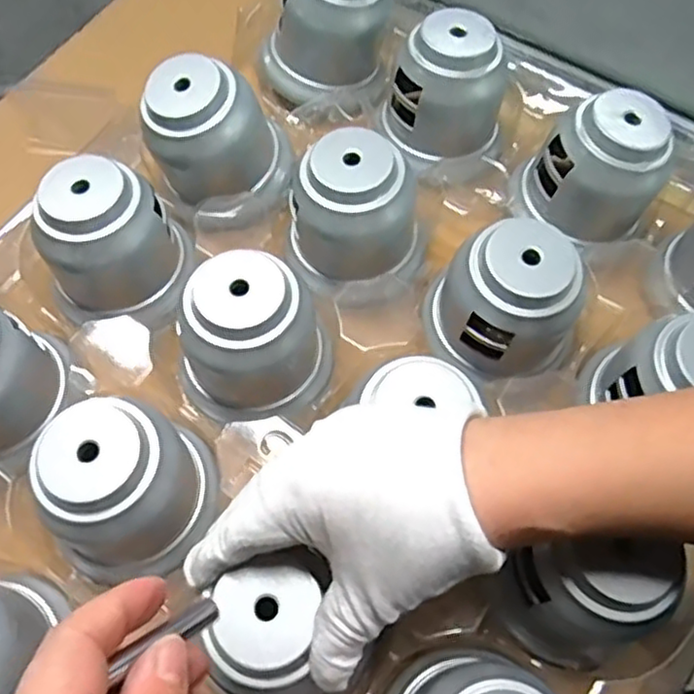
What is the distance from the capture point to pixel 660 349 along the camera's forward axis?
0.34 m

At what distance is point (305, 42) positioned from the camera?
49.7cm

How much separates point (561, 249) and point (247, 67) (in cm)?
29.5

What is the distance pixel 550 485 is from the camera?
24.2cm

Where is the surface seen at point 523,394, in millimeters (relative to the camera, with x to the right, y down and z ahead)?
(97, 26, 381)

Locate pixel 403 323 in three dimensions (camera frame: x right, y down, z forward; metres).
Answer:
(0.033, -0.014, 0.398)

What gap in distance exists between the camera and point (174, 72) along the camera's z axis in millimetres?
414

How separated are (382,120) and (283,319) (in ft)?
0.66

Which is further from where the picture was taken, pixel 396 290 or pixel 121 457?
pixel 396 290

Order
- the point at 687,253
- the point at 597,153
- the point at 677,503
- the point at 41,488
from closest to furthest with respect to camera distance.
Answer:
the point at 677,503 → the point at 41,488 → the point at 597,153 → the point at 687,253

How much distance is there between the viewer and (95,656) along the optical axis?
0.20m

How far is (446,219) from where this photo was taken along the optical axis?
46.5 cm

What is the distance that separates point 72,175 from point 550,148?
0.28 meters

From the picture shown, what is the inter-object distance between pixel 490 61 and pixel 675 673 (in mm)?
358

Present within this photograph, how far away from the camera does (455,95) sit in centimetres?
44.1

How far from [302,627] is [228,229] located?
0.27 metres

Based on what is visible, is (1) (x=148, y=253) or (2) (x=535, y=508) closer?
(2) (x=535, y=508)

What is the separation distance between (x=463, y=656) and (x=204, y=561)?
0.478ft

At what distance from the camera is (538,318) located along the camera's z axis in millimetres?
354

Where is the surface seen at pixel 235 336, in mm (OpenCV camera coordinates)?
(-55, -5, 345)

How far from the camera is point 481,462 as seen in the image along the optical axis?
246mm

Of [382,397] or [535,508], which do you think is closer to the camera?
[535,508]

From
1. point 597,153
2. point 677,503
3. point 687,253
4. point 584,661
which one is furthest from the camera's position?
point 687,253
